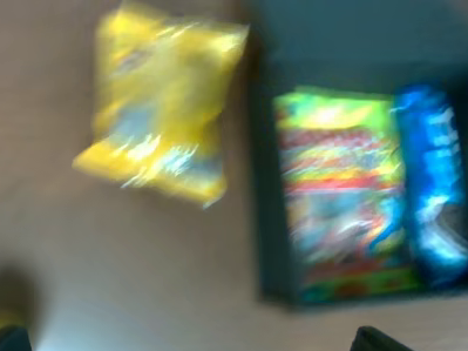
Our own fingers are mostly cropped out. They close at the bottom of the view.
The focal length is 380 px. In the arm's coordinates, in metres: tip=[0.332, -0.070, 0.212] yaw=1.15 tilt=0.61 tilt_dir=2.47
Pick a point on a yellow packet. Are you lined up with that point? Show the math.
Yellow packet: at (167, 59)
Going straight down, the gripper lands at: (138, 288)
Error right in the image ≈ 0.016 m
Error up in the image ≈ 0.185 m
Image right, in the arm's axes = (cos(yaw), sin(yaw)) = (cos(1.15), sin(1.15)) = (0.408, 0.913)
Image up, in the arm's axes = (-sin(yaw), cos(yaw)) = (-0.913, 0.408)
Move = error right × image right + error up × image up = 0.016 × (0.408, 0.913) + 0.185 × (-0.913, 0.408) = (-0.162, 0.090) m
Goal = tip + move = (0.332, -0.070) + (-0.162, 0.090) = (0.170, 0.020) m
Length of the move = √((-0.162)² + 0.090²) = 0.185 m
Lined up (within 0.02 m)? 0.185 ≥ 0.02, so no
